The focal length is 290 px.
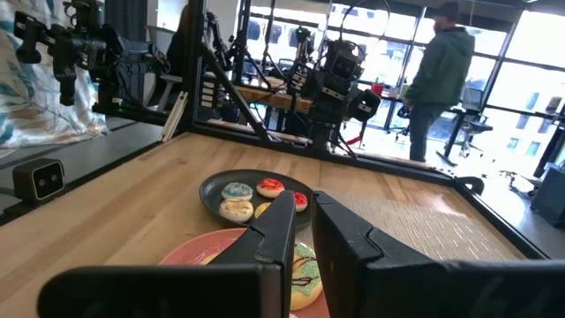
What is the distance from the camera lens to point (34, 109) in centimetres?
244.7

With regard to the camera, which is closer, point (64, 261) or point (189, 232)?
point (64, 261)

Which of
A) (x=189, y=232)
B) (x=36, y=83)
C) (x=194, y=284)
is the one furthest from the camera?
(x=36, y=83)

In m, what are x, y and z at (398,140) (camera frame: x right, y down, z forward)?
(1.763, -0.276, 4.278)

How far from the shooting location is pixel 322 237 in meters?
0.089

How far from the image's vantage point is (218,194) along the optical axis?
466 millimetres

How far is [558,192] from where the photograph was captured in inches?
112.07

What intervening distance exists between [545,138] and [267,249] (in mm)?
5221

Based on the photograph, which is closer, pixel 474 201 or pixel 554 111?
pixel 474 201

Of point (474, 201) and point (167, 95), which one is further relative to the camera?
point (167, 95)

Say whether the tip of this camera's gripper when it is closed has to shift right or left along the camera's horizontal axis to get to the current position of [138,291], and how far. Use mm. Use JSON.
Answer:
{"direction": "left", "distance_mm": 27}

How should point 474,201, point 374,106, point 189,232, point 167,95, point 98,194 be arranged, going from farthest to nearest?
point 167,95
point 474,201
point 374,106
point 98,194
point 189,232

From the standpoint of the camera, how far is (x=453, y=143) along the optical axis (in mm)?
4255

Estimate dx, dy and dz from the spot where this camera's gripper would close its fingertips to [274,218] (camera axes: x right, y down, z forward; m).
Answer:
(-0.012, -0.002, -0.029)

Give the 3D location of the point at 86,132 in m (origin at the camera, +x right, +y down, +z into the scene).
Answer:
(-2.013, -0.276, 2.972)

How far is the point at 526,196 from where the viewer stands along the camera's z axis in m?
3.403

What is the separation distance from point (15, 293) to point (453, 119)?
4888 millimetres

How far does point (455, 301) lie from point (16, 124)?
321.1 centimetres

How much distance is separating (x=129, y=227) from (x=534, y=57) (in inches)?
206.00

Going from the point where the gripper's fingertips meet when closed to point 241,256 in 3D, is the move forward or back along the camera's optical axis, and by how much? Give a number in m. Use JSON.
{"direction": "back", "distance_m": 0.049}

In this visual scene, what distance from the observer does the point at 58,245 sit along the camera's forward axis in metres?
0.321

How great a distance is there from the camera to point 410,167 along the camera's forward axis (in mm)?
792

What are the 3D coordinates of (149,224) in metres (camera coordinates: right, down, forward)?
(-0.175, 0.089, 0.385)

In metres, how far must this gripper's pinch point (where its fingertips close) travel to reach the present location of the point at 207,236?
0.262

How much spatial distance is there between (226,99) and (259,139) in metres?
0.159

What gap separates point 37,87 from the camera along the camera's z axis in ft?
7.888

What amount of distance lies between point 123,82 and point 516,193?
4.369 metres
